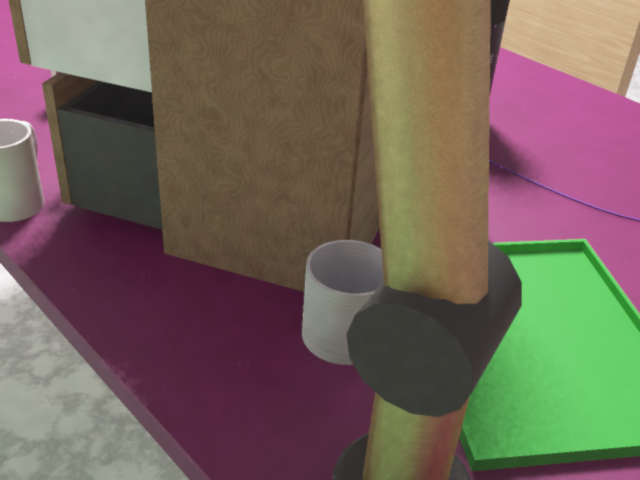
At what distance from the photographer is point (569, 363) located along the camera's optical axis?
0.70 m

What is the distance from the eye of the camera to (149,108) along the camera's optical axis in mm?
934

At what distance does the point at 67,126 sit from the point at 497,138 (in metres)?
0.58

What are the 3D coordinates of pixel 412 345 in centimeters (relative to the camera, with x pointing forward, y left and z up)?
(41.3, -5.1, -5.8)

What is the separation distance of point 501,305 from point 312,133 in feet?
0.92

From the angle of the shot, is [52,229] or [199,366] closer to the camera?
[199,366]

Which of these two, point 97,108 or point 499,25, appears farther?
point 499,25

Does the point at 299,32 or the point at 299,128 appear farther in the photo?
the point at 299,128

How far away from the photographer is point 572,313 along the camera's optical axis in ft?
2.48

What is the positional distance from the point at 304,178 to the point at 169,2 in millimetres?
190

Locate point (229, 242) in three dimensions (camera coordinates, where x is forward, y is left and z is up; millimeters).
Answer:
(760, 91, -3)

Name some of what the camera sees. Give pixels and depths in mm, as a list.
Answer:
- mug (333, 306): 646 mm

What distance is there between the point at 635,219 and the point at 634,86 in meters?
2.91

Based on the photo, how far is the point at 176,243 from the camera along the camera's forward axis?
786 mm

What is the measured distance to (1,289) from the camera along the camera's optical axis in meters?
2.10

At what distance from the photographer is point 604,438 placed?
0.63m

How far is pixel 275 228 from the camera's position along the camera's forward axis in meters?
0.73

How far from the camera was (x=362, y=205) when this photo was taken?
73.4 centimetres
